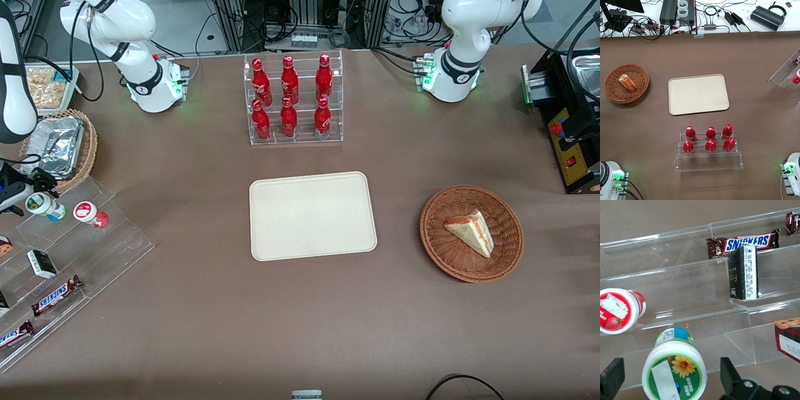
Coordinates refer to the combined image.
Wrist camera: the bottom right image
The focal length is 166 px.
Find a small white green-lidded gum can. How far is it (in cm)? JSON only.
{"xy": [674, 373], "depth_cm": 13.3}
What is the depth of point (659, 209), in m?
0.349
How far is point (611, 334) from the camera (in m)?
0.190
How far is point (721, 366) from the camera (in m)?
0.132
